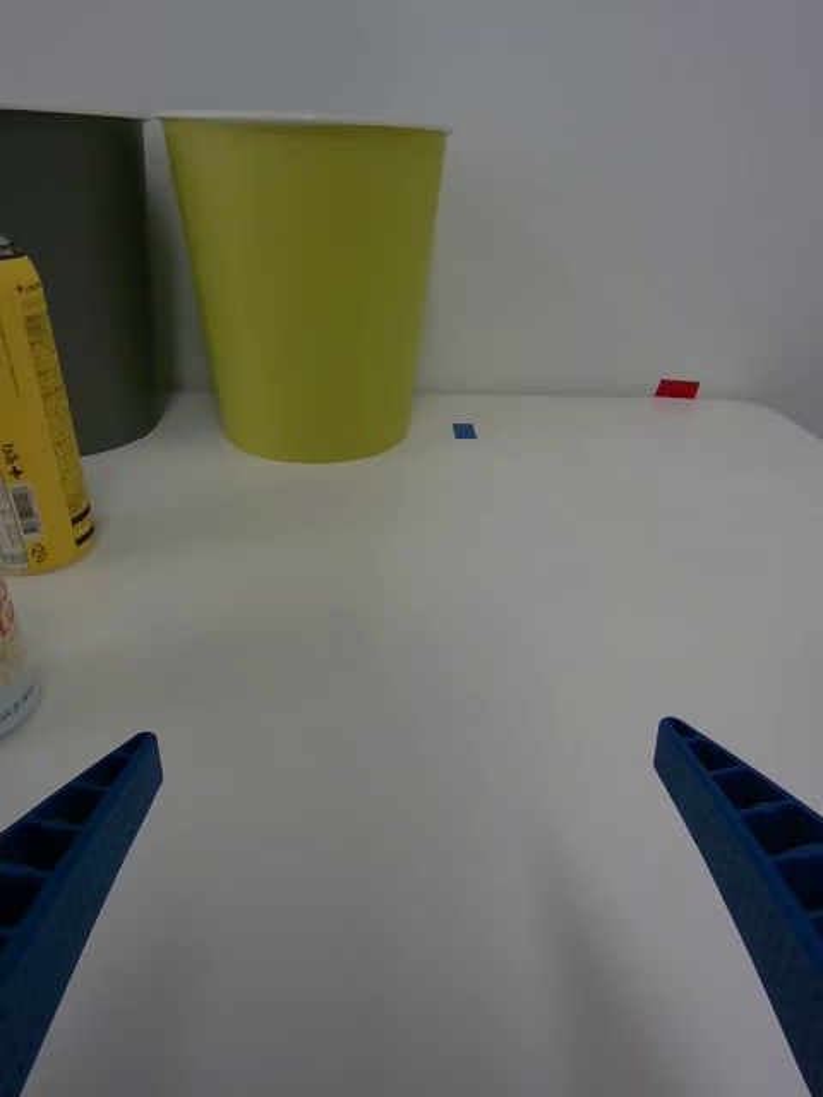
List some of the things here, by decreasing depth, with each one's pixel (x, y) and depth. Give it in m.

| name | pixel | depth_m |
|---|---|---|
| yellow-green bin | [309, 242] | 0.431 |
| dark gray bin | [72, 185] | 0.425 |

